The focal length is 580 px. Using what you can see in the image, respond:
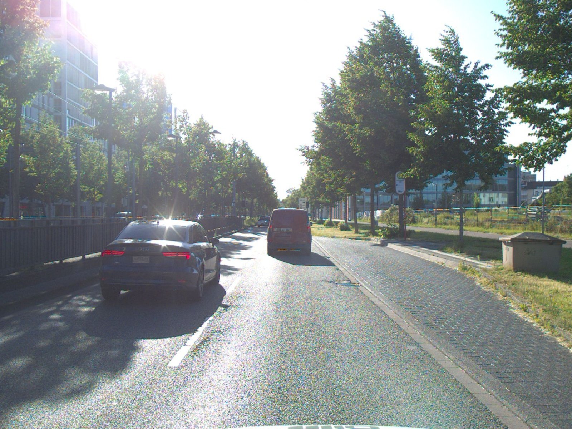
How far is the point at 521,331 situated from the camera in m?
7.39

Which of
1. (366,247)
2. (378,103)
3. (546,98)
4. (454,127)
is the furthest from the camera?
(378,103)

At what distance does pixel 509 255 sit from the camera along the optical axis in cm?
1390

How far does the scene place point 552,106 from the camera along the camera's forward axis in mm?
11770

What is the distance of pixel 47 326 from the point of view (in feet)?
26.3

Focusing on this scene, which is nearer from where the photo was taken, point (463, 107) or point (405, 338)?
point (405, 338)

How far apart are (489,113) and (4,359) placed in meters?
18.7

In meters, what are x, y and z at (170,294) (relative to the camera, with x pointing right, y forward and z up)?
(-1.82, 9.18, -1.21)

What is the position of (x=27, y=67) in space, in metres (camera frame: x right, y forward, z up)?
(-5.39, 12.21, 2.92)

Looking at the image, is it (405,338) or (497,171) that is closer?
(405,338)

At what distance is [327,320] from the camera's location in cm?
852

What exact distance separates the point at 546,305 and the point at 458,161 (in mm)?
13124

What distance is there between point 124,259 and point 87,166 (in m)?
43.9

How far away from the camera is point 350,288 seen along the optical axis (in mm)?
12728

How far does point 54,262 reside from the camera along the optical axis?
12.5m

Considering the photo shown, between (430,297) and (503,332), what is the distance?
3.28m

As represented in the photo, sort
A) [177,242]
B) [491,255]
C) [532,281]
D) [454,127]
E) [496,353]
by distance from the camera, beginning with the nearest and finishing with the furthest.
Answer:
1. [496,353]
2. [177,242]
3. [532,281]
4. [491,255]
5. [454,127]

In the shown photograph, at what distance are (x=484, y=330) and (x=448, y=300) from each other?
108 inches

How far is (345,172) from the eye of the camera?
49520mm

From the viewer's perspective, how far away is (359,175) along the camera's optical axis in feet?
130

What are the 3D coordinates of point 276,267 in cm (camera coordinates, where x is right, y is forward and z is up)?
(-28, 1734, -151)

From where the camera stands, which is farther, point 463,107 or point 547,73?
point 463,107

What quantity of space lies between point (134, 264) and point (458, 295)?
19.3 feet
